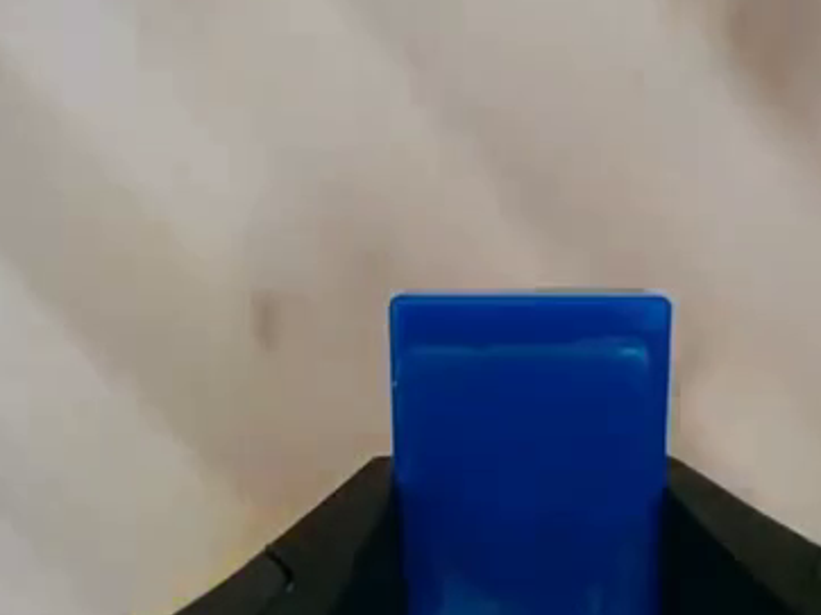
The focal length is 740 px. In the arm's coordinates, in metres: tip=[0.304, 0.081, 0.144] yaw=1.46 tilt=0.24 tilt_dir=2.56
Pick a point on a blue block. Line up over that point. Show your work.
Blue block: pixel (529, 507)
Where the gripper would land: (530, 488)
Error right in the picture ≈ -0.003 m
Error up in the picture ≈ 0.004 m
Picture right, in the arm's axes = (cos(yaw), sin(yaw)) = (cos(1.46), sin(1.46)) = (0.111, 0.994)
Picture up, in the arm's axes = (-sin(yaw), cos(yaw)) = (-0.994, 0.111)
Move = error right × picture right + error up × picture up = -0.003 × (0.111, 0.994) + 0.004 × (-0.994, 0.111) = (-0.004, -0.003) m
Goal = tip + move = (0.304, 0.081) + (-0.004, -0.003) = (0.300, 0.078) m
Distance to move = √((-0.004)² + (-0.003)²) = 0.005 m
Already lined up (within 0.02 m)? 0.005 < 0.02, so yes
